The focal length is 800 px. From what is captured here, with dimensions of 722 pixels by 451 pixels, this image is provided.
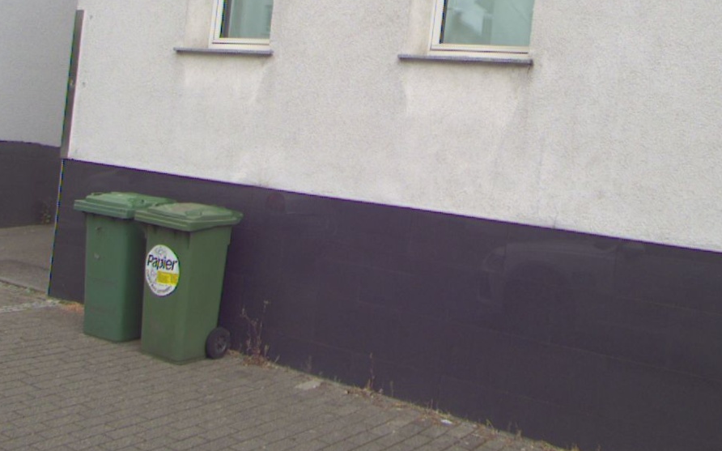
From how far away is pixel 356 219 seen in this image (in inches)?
191

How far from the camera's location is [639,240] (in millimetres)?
4011

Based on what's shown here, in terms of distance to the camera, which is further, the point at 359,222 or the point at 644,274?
the point at 359,222

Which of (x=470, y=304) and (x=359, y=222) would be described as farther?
(x=359, y=222)

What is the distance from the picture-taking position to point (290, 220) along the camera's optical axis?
5104 mm

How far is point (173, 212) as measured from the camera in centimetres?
499

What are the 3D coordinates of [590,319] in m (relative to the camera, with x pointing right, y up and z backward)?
(1.19, -0.46, -4.12)

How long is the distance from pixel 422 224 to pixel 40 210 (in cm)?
640

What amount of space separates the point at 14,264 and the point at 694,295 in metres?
6.12

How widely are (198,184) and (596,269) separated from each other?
2.79 meters

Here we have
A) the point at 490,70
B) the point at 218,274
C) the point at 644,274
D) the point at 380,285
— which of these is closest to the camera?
the point at 644,274

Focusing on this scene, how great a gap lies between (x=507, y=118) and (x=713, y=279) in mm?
1332

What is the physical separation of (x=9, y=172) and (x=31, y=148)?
37 cm

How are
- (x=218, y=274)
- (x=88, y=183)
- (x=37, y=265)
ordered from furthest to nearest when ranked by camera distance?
(x=37, y=265) → (x=88, y=183) → (x=218, y=274)

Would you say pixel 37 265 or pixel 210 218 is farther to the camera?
pixel 37 265

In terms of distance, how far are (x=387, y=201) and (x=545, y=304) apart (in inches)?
44.2

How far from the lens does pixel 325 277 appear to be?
4971mm

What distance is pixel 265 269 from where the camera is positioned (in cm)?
523

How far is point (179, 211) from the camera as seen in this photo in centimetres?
506

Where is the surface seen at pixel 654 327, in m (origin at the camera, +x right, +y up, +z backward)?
(1.45, -0.48, -3.93)

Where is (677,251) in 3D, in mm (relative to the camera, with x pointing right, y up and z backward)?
(1559, -123, -3902)

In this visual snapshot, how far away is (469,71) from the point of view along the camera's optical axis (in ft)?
14.7

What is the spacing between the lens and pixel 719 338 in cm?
380
